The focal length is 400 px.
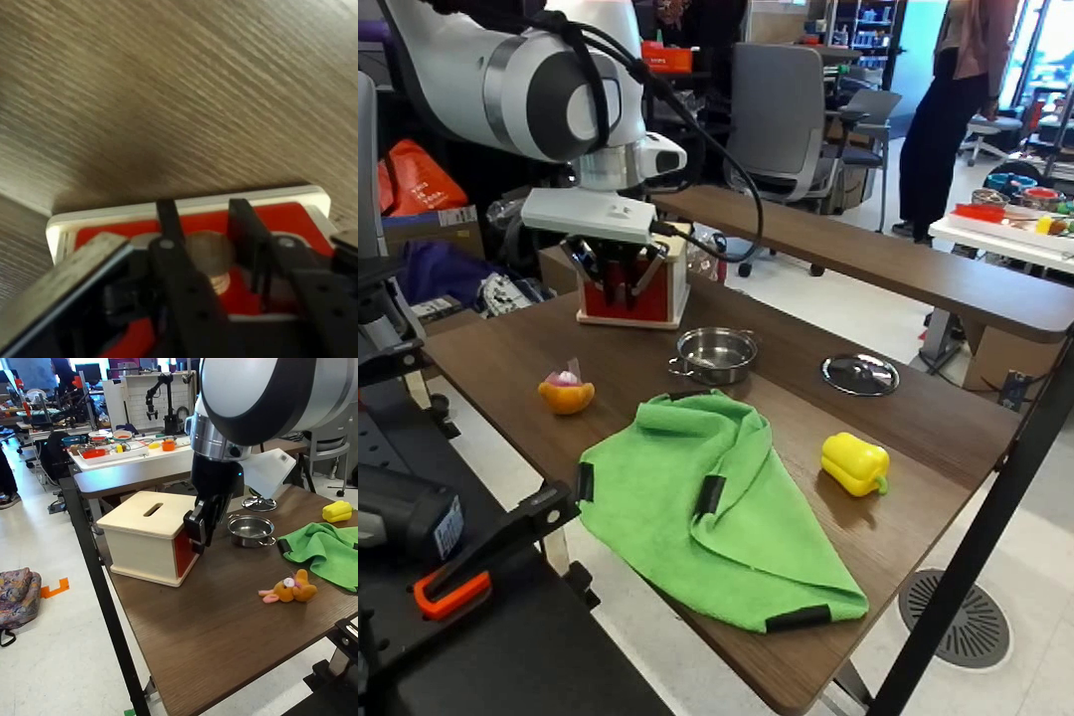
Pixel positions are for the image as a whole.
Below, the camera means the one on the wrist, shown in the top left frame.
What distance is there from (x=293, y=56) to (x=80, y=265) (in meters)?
0.139

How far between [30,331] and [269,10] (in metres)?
0.160

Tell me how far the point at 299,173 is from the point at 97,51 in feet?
0.404

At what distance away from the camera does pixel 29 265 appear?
0.234m

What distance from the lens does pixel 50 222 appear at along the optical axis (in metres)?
0.211

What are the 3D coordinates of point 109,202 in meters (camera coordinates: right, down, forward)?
(-0.038, 0.013, 0.219)

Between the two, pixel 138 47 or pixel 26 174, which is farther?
pixel 26 174

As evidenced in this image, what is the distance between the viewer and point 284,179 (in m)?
0.225

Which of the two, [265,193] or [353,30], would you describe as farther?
[265,193]

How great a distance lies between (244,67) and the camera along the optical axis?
0.632 ft

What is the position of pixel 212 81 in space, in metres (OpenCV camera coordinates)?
(0.015, -0.046, 0.194)

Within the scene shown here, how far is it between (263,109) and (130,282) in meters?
0.120

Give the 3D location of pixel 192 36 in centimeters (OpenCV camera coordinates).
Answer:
(0.6, -6.3, 18.2)

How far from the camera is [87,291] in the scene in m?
0.105

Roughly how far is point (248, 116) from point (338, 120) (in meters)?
0.046

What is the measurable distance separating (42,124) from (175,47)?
0.240 ft

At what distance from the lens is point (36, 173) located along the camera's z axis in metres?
0.206

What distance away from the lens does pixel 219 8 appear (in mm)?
178

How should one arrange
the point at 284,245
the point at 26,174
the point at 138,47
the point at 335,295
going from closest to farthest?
1. the point at 335,295
2. the point at 284,245
3. the point at 138,47
4. the point at 26,174

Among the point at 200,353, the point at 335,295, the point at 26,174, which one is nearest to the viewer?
the point at 200,353

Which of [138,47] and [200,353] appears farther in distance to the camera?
[138,47]

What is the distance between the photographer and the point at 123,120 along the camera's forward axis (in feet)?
0.648

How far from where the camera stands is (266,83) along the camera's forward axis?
0.648ft
